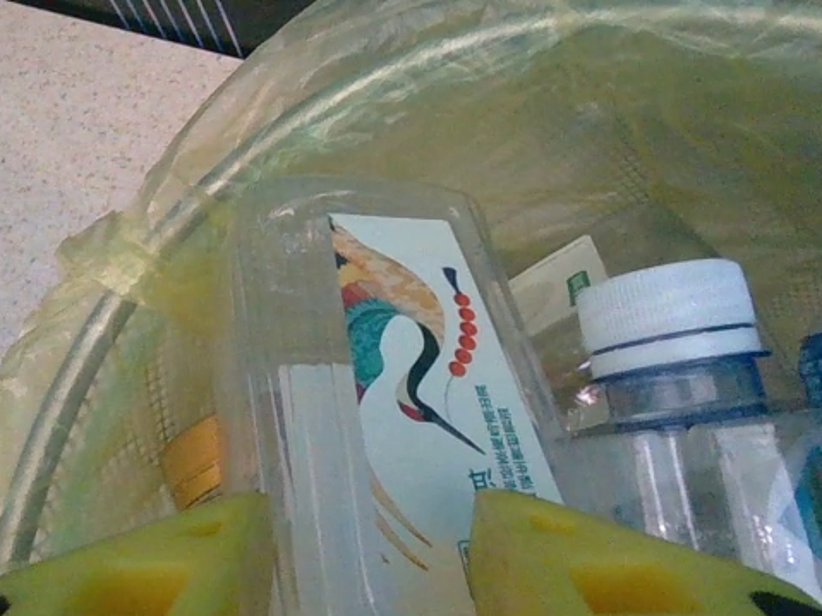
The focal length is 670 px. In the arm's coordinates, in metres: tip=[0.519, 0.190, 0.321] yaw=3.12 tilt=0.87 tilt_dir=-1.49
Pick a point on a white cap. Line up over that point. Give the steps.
White cap: at (682, 311)
Going straight down, the gripper lands at: (374, 524)
Error right in the picture: about 0.053 m
Error up in the picture: about 0.035 m
Picture right, in the arm's axes = (cos(yaw), sin(yaw)) = (cos(3.12), sin(3.12)) = (-1.000, 0.022)
Picture up, in the arm's axes = (-sin(yaw), cos(yaw)) = (-0.022, -1.000)
Move = error right * picture right + error up * picture up = 0.053 * (-1.000, 0.022) + 0.035 * (-0.022, -1.000) = (-0.054, -0.034) m
New position = tip + move = (0.519, 0.190) + (-0.054, -0.034) = (0.465, 0.156) m
Distance to move = sqrt((-0.054)^2 + (-0.034)^2) = 0.064 m
Lined up already (within 0.02 m)? 0.064 >= 0.02, so no
